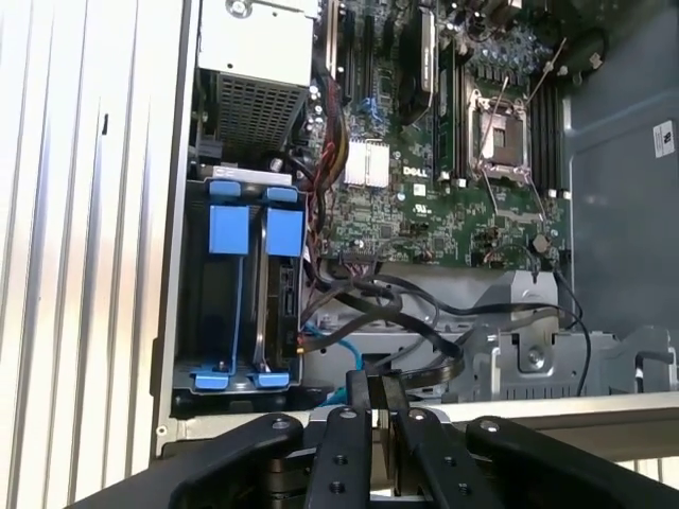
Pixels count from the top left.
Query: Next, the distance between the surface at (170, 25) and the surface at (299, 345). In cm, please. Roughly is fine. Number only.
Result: 34
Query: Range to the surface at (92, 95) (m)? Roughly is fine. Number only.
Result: 0.36
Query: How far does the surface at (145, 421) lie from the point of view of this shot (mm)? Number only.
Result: 345
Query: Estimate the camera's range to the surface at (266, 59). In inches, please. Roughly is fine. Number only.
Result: 9
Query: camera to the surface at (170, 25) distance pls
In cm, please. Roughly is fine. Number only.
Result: 39
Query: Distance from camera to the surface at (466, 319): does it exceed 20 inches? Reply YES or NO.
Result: NO.
